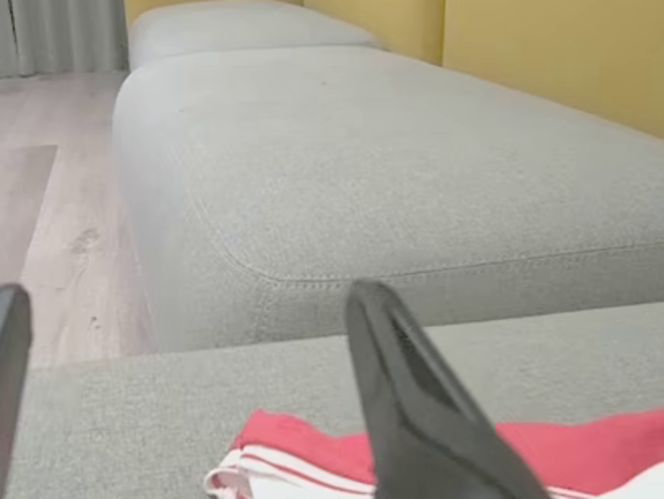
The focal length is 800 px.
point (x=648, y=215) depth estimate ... 69.8 cm
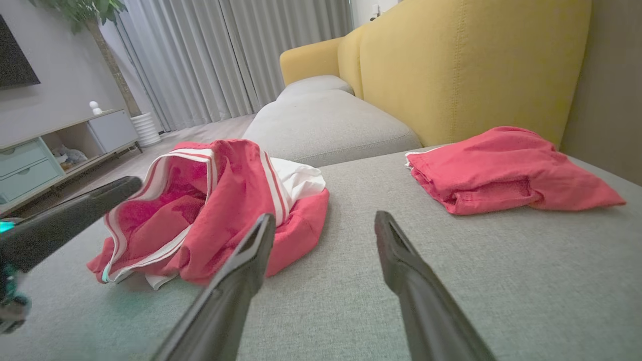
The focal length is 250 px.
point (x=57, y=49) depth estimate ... 221.4 cm
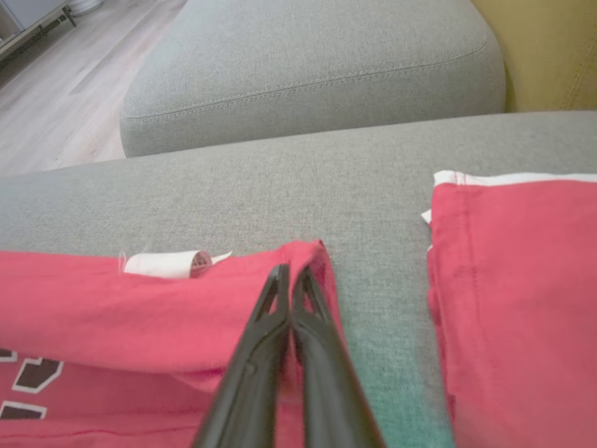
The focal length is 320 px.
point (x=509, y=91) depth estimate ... 42.6 cm
